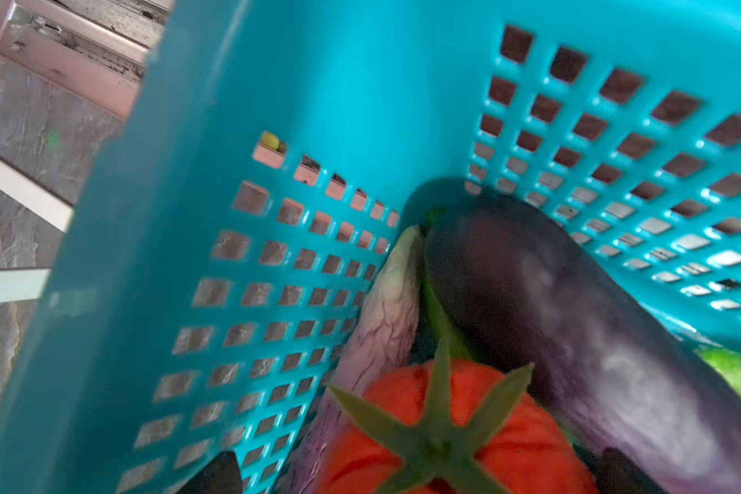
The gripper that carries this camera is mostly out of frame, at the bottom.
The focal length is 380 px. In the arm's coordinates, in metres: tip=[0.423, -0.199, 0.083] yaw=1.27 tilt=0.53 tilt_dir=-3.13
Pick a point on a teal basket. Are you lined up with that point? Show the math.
Teal basket: at (288, 51)
Spot straight below the gripper: (407, 476)
Offset right in the image ~ -0.018 m
Offset up in the image ~ 0.088 m
Image right, in the arm's axes = (cos(yaw), sin(yaw)) = (cos(1.27), sin(1.27)) = (0.296, 0.955)
Image up, in the arm's axes = (-sin(yaw), cos(yaw)) = (-0.955, 0.296)
Move = offset right * image right + offset up * image up = -0.018 * (0.296, 0.955) + 0.088 * (-0.955, 0.296) = (-0.089, 0.009) m
Goal = tip + move = (0.423, -0.199) + (-0.089, 0.009) = (0.334, -0.190) m
Length of the move = sqrt((-0.089)**2 + 0.009**2) = 0.089 m
Lined up (within 0.02 m)? 0.089 >= 0.02, so no
